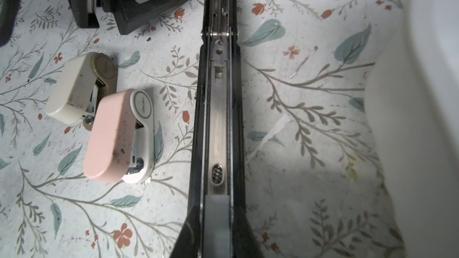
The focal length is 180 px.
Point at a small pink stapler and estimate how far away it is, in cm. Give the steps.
Pixel: (119, 157)
Edges: (118, 180), (120, 91)
Size in pixels = sqrt((120 - 118)^2 + (180 - 91)^2) = 89 px
True size: about 5.7 cm
Distance = focal length * true size / size in pixels = 180 * 5.7 / 89 = 11.5 cm
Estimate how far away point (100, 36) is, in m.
0.206
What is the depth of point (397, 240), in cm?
9.1
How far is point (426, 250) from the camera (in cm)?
6.8
